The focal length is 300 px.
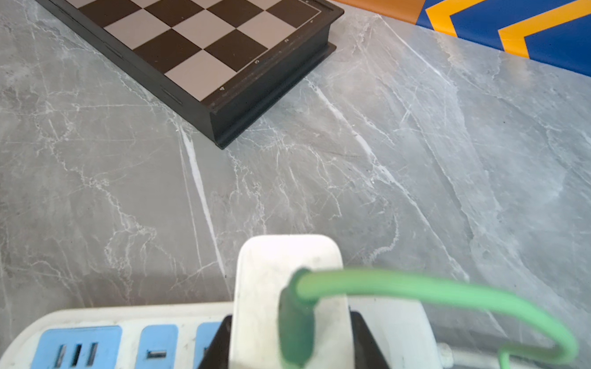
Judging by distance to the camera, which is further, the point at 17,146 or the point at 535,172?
the point at 535,172

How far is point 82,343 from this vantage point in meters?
0.133

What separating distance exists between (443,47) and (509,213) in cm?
18.0

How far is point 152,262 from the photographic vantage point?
0.589ft

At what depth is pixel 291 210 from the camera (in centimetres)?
20.3

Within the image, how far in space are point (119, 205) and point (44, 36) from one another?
19.5cm

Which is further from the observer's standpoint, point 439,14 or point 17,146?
point 439,14

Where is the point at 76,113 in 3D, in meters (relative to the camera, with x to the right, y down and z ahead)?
(-0.168, -0.051, 0.226)

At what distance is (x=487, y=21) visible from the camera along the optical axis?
325 millimetres

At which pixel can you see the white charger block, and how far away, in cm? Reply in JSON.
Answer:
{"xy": [260, 278], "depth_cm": 8.8}

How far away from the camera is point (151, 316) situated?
140 millimetres

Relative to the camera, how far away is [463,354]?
17.1cm

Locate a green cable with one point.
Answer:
[430,283]

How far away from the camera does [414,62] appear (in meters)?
0.292

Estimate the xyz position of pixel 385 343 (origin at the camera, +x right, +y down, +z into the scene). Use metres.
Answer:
(0.039, 0.064, 0.135)

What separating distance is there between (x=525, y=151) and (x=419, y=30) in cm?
16.2

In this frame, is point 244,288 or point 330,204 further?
point 330,204

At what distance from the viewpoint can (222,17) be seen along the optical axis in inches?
9.39

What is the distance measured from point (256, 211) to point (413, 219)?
10.8cm
